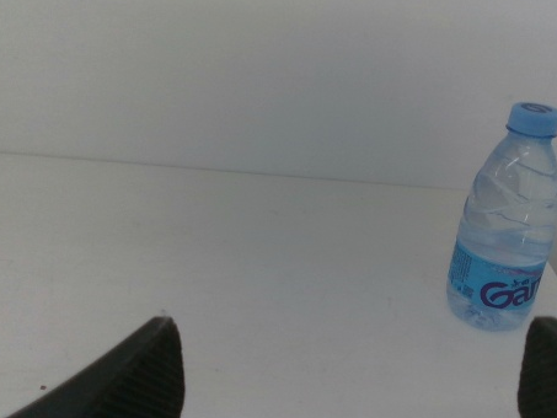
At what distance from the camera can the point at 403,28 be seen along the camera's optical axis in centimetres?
54.8

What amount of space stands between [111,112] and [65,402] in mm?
578

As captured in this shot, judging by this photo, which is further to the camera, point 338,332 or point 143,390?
point 338,332

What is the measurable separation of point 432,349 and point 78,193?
15.03 inches

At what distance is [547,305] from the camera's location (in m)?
0.436

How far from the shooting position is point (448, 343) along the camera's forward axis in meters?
0.392

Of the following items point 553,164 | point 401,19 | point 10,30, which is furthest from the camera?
point 10,30

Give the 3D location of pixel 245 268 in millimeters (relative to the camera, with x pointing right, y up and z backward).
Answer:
(-28, -50, -469)

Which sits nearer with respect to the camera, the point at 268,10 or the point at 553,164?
the point at 553,164

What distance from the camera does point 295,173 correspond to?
637 millimetres

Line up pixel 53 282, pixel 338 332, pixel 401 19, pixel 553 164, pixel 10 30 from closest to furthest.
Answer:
pixel 553 164 < pixel 338 332 < pixel 53 282 < pixel 401 19 < pixel 10 30

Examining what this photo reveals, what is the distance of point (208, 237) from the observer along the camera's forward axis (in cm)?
51.0

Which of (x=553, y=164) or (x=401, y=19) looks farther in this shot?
(x=401, y=19)

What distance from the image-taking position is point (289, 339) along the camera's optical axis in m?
0.390

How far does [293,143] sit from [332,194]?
73mm

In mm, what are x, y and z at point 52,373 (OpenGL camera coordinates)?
(-139, -101, -353)

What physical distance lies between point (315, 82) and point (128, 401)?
523mm

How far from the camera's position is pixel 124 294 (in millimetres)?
429

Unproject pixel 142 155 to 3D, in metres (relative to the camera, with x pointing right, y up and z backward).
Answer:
(-0.155, 0.061, -0.647)

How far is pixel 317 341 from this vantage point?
389 millimetres

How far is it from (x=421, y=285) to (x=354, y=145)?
20.8cm

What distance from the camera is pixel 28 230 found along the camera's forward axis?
506 millimetres

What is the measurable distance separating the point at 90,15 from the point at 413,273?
16.05 inches
